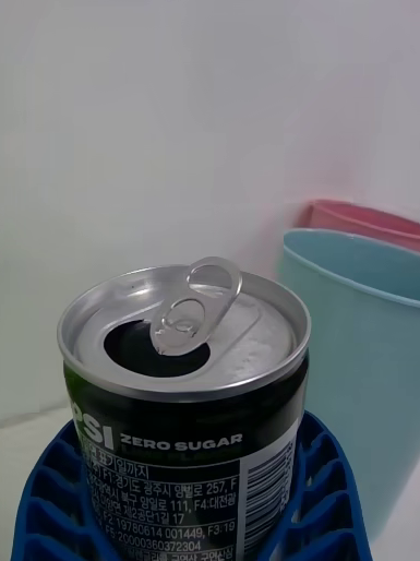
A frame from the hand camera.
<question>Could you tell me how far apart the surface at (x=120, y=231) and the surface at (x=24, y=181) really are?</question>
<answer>As the crow flies, the surface at (x=120, y=231) to the surface at (x=24, y=181) is 10.0 cm.</answer>
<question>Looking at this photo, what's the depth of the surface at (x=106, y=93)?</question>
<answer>Measured from the camera, the surface at (x=106, y=93) is 33.5 cm away.</answer>
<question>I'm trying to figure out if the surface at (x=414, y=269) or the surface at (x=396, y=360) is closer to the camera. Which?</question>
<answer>Looking at the surface at (x=414, y=269) and the surface at (x=396, y=360), what sits nearer the lens is the surface at (x=396, y=360).</answer>
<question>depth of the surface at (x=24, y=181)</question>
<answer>The estimated depth of the surface at (x=24, y=181) from the camera is 32.0 cm.</answer>
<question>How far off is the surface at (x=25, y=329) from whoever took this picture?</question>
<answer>The camera's distance to the surface at (x=25, y=329) comes out to 37.0 cm.</answer>
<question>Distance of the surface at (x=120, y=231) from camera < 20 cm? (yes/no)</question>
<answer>No</answer>
